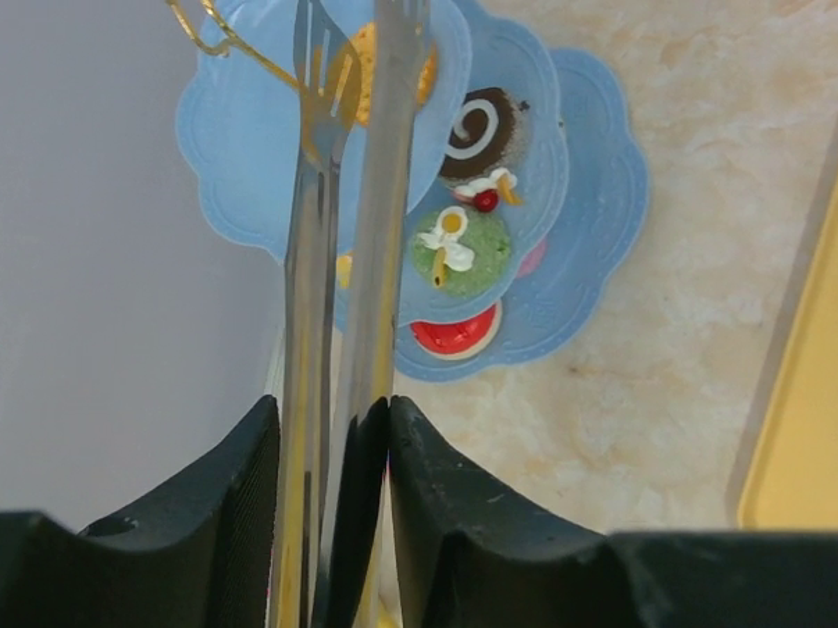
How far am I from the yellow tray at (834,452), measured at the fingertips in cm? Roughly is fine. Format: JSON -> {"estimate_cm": 32}
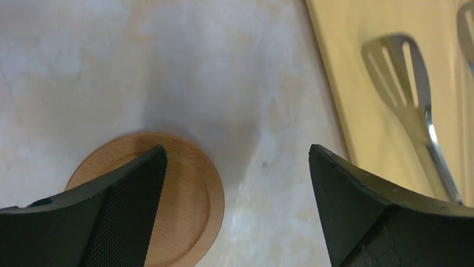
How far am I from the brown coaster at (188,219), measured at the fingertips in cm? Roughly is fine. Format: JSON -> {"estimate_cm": 6}
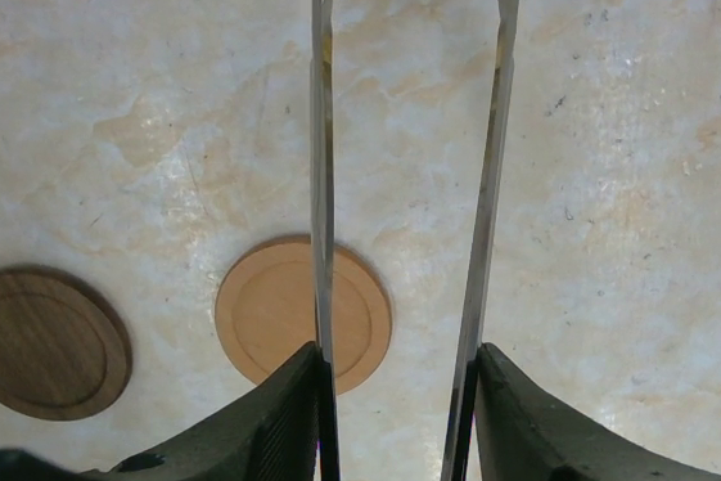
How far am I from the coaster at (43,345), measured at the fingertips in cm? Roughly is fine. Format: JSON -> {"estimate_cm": 23}
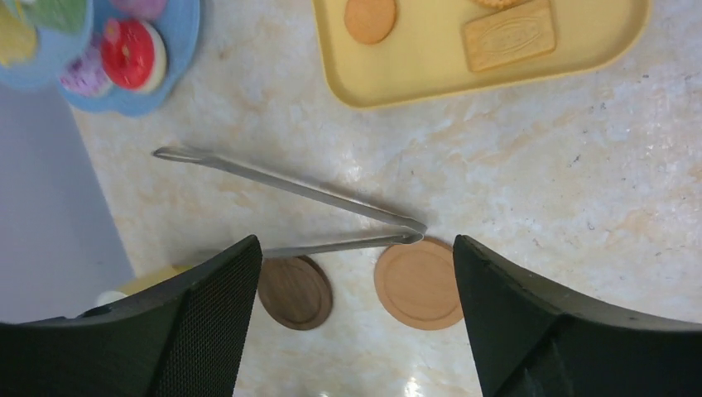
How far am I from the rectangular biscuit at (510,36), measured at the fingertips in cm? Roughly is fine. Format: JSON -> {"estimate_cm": 19}
